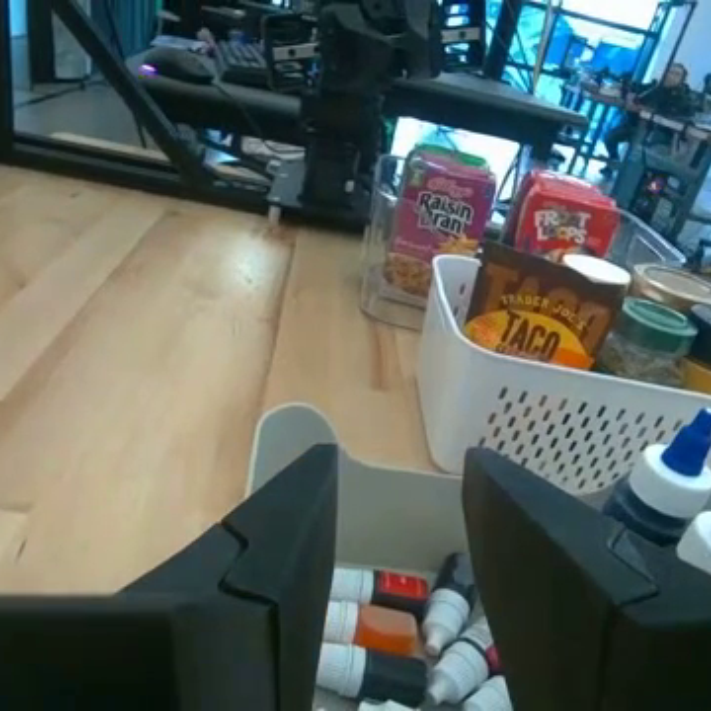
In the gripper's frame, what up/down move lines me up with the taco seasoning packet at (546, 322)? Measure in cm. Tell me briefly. Go 5.1 cm down.
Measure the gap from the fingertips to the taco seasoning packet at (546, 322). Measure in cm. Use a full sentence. From the end effector fingertips to the taco seasoning packet at (546, 322) it is 26.8 cm.
